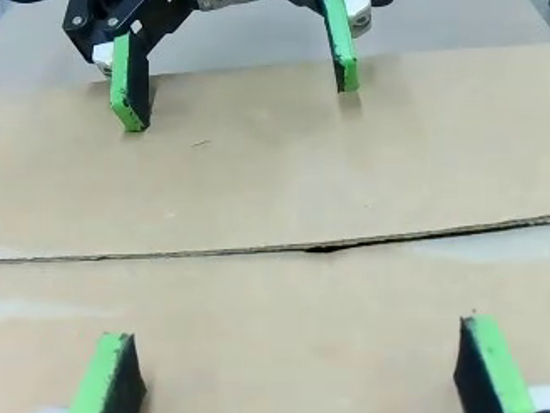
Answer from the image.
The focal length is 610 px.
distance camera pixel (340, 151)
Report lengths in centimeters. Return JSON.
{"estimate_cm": 23.0}
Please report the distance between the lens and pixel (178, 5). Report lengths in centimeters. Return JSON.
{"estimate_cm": 28.0}
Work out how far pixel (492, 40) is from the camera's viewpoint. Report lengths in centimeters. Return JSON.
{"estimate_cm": 48.8}
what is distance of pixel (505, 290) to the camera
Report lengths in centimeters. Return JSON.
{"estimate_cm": 16.3}
